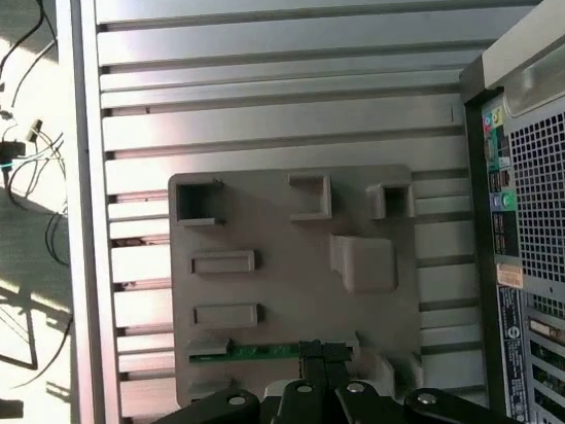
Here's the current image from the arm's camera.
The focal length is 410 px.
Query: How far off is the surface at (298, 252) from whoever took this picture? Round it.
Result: 36cm.
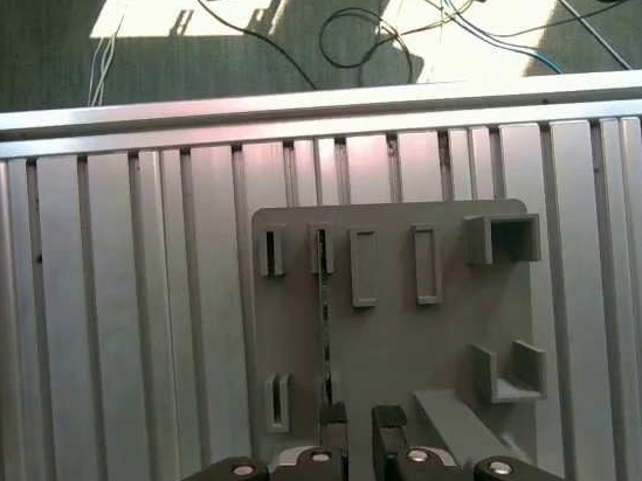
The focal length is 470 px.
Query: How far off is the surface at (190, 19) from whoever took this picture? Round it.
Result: 121cm.
